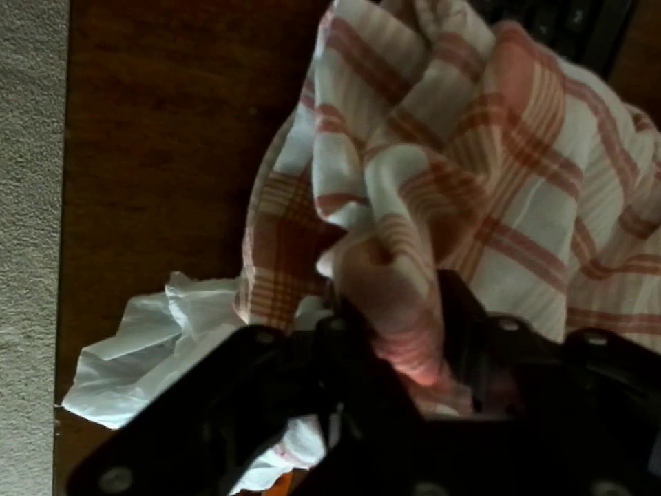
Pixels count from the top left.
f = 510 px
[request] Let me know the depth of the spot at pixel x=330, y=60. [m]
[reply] 0.154 m
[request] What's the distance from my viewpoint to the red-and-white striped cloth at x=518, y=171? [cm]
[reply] 17.3 cm
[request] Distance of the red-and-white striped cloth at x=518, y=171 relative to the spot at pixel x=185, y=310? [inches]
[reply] 5.6 in
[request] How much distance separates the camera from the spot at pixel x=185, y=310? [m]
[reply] 0.215 m
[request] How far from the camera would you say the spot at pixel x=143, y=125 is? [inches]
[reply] 7.5 in
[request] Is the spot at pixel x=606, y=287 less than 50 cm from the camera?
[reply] Yep
